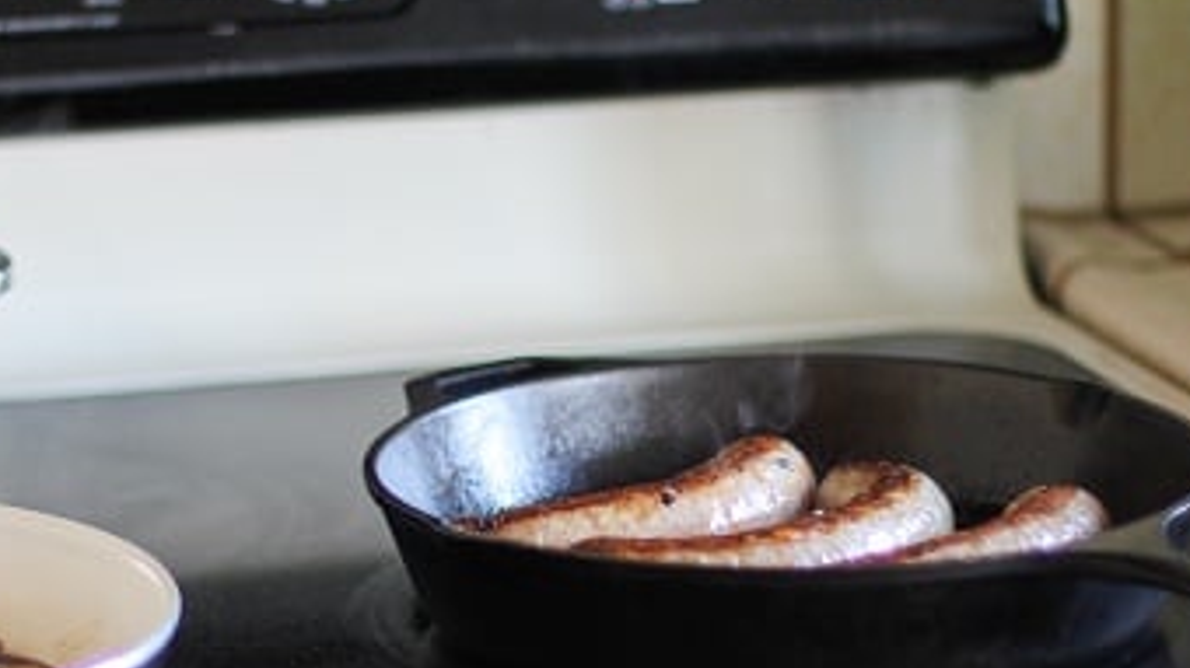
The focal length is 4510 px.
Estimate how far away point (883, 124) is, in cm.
184.3
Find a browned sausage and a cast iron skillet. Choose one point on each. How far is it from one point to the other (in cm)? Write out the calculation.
Browned sausage: at (820, 533), depth: about 141.9 cm
Cast iron skillet: at (817, 606), depth: about 133.9 cm
Difference across the image: about 2.2 cm
Depth difference = 141.9 - 133.9 = 8.0 cm
Distance = sqrt(difference across the image^2 + depth difference^2) = sqrt(2.2^2 + 8.0^2) = 8.3 cm
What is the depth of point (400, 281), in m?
1.811
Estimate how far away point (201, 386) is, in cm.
177.9
